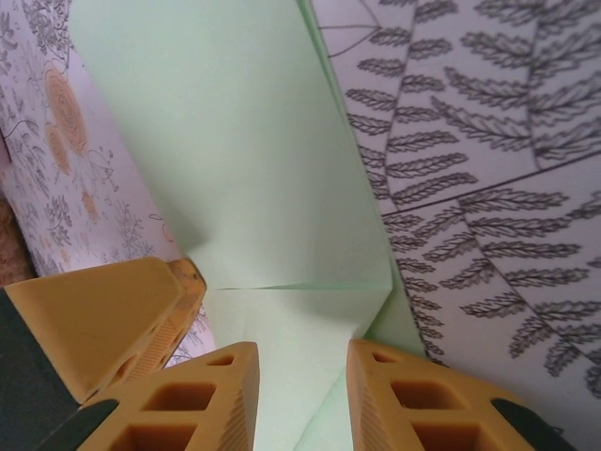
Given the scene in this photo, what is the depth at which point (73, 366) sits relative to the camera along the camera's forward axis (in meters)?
0.089

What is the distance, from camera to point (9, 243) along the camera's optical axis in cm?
42.3

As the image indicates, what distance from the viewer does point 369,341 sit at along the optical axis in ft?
0.292

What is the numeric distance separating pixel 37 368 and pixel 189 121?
0.075m

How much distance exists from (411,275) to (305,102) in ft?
0.139

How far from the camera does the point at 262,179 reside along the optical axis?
9.7 centimetres

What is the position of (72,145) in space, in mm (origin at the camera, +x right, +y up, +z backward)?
(-118, 41, -190)

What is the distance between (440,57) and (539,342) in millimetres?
50

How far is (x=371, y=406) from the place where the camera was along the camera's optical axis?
6.7cm

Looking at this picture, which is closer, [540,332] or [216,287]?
[540,332]

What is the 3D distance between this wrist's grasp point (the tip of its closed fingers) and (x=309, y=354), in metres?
0.021

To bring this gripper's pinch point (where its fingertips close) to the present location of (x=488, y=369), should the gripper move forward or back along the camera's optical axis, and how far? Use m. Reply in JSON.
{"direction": "back", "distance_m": 0.021}

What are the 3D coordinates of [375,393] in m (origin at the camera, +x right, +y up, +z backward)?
(0.013, -0.030, -0.067)

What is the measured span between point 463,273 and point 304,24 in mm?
56

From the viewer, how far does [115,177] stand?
0.166m

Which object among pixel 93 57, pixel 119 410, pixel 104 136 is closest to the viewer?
pixel 119 410

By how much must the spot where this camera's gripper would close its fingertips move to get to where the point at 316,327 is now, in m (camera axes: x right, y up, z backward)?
(0.004, 0.005, -0.012)

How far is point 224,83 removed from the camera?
0.303ft

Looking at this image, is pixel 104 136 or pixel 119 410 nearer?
pixel 119 410

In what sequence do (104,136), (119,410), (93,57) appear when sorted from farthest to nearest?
(104,136), (93,57), (119,410)

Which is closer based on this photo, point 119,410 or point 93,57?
point 119,410

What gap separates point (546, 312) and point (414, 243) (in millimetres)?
24

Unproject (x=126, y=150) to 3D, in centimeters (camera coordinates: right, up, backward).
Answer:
(-7.0, 3.0, -14.8)

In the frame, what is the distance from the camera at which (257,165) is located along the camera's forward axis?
9.6 centimetres

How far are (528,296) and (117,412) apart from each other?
0.071 m

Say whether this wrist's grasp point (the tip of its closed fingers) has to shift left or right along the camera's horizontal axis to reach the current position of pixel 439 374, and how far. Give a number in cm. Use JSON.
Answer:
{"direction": "right", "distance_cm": 2.7}

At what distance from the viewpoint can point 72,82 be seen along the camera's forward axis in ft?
0.519
